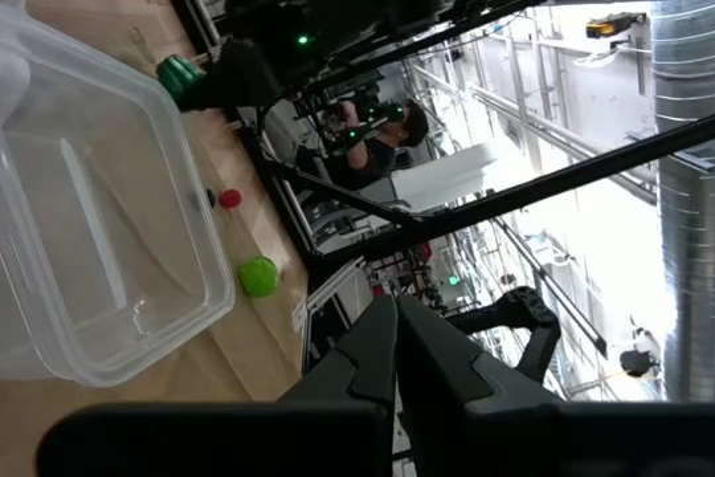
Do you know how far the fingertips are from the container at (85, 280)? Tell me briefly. About 9.8 in straight-line.
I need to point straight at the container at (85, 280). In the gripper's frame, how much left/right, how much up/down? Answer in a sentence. Go 7.4 in left and 2.4 in down.
